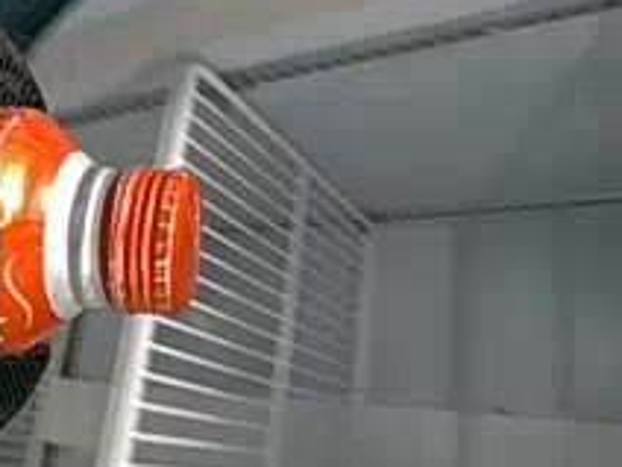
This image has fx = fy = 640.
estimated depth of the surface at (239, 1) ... 37 centimetres.
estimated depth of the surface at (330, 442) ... 64 centimetres.
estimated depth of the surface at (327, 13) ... 38 centimetres.
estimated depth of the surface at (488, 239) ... 65 centimetres.
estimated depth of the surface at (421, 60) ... 41 centimetres.
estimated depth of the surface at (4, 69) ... 16 centimetres.
